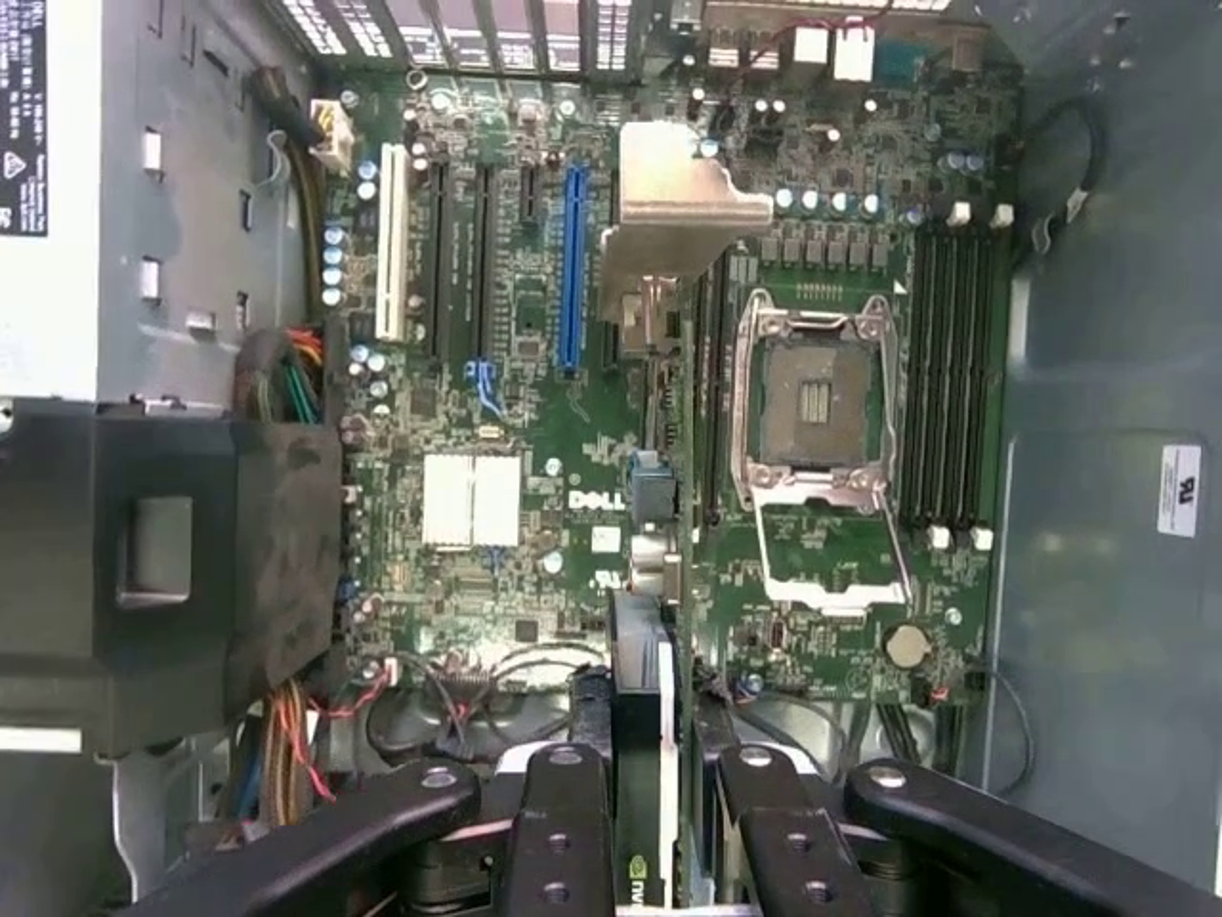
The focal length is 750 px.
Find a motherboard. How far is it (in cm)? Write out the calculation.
Position in the image: (541, 440)
Opposite edges: (345, 343), (999, 379)
Span in the image = √((999 - 345)² + (379 - 343)²) = 655 px
Real span ≈ 30.5 cm
Distance from the camera = focal length · real span / span in the image = 750 · 30.5 / 655 = 34.9 cm
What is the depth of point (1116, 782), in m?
0.265
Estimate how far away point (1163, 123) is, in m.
0.258
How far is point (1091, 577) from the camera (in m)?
0.287
